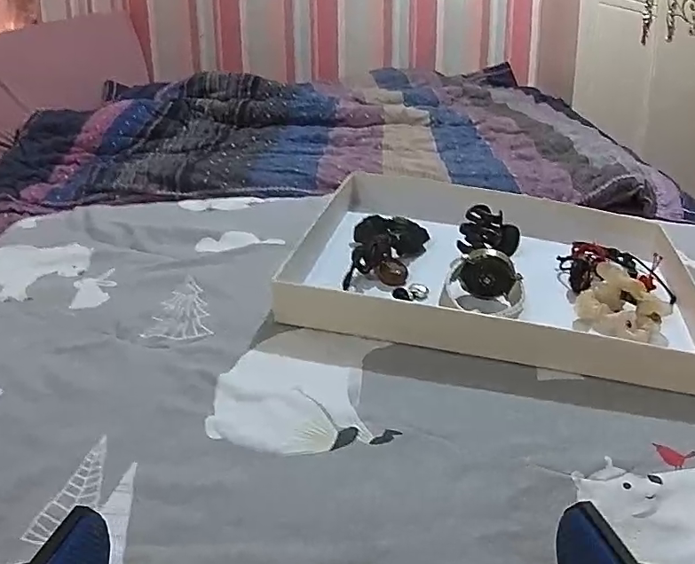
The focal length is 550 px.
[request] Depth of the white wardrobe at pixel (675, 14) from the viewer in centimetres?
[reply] ~206.8 cm.
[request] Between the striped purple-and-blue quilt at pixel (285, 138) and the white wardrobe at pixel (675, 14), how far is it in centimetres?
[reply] ~201.6 cm.
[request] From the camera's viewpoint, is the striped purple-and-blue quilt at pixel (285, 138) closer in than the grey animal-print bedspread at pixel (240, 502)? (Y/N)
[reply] N.
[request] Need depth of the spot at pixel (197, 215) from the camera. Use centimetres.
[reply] ~55.6 cm.
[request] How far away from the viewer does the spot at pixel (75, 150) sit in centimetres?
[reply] ~155.0 cm.
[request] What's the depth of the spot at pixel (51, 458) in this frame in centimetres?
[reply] ~26.5 cm.
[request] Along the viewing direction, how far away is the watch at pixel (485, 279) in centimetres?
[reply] ~40.4 cm.
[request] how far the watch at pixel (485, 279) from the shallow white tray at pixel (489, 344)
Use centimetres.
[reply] ~7.1 cm.
